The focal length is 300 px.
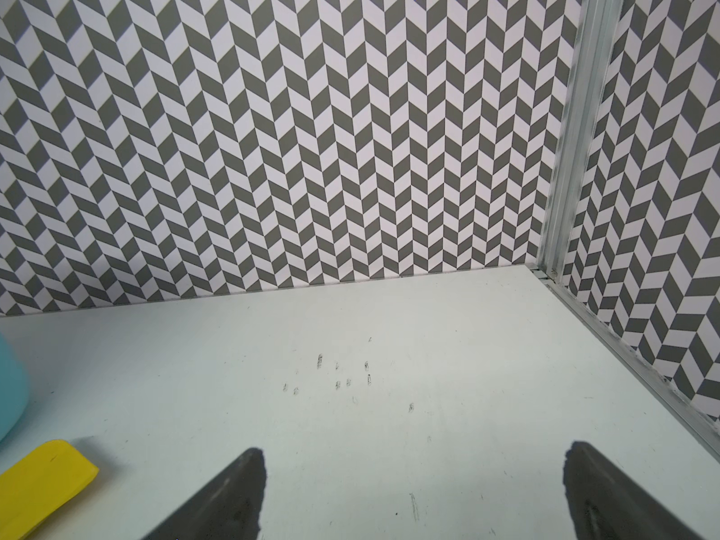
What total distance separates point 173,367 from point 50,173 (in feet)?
0.995

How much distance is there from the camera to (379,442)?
9.54 inches

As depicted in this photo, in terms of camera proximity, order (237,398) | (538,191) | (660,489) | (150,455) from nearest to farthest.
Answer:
1. (660,489)
2. (150,455)
3. (237,398)
4. (538,191)

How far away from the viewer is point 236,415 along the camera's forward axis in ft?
0.942

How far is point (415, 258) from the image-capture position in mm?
483

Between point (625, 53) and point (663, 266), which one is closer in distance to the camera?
point (663, 266)

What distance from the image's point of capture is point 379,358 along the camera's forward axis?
12.83 inches

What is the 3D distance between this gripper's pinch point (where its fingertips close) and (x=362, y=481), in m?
0.156

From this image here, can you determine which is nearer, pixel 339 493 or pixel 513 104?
pixel 339 493

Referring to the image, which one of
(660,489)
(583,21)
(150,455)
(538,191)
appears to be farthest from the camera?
(538,191)

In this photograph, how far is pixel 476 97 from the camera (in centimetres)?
38.8

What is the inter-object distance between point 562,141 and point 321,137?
335 mm

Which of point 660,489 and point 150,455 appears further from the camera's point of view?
point 150,455

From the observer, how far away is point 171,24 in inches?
14.72

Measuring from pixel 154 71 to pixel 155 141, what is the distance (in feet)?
0.243

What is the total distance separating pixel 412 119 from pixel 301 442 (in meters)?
0.373

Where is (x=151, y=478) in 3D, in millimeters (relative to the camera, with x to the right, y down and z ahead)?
(-156, 148, 244)

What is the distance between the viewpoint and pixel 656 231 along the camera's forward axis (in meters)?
0.294

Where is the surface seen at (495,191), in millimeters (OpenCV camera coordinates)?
(206, -109, 436)

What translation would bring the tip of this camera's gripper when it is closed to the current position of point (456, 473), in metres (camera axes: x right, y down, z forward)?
(0.054, 0.083, 0.116)

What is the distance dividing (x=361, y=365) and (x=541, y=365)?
18.5 centimetres

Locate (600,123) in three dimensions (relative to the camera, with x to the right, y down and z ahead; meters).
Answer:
(0.315, -0.179, 0.365)

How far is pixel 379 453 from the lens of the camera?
9.18 inches

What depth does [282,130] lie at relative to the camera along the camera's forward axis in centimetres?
41.7

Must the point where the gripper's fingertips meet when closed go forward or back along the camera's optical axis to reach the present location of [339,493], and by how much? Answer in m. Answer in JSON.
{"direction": "forward", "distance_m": 0.122}

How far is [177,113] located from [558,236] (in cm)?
54.8

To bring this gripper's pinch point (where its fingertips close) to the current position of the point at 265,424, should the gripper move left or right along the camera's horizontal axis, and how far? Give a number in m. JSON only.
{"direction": "left", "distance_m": 0.098}
